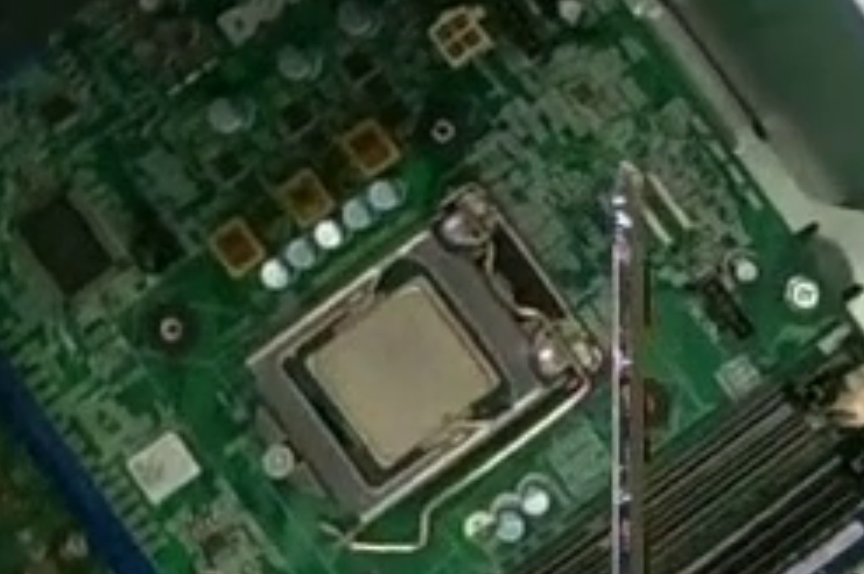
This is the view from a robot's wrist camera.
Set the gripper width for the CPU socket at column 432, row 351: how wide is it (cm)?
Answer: Around 4.6 cm.
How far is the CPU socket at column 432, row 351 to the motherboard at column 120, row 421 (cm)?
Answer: Around 7.2 cm.
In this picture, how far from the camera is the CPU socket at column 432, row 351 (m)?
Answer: Around 0.302 m.
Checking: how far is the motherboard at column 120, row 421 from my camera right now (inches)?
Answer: Around 12.1 in.
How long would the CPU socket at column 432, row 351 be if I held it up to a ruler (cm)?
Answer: Around 6.5 cm.
